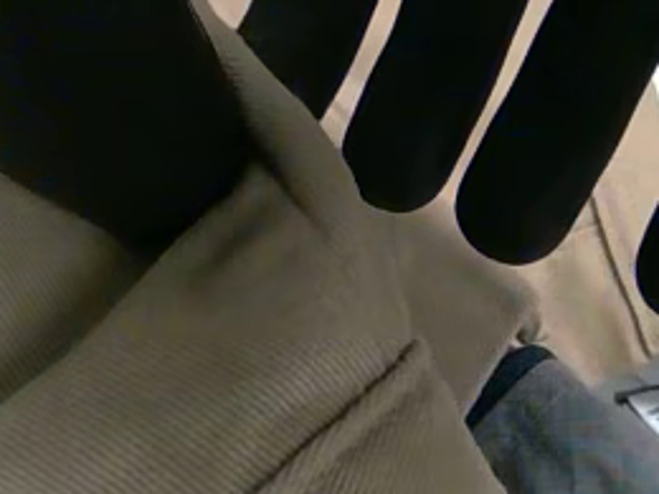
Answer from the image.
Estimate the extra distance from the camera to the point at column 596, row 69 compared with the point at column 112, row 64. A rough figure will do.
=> Around 49 millimeters, I think.
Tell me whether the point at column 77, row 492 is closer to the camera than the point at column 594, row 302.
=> yes
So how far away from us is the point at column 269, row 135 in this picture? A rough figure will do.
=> Approximately 95 millimeters.
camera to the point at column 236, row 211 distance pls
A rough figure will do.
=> Estimated at 93 millimeters.
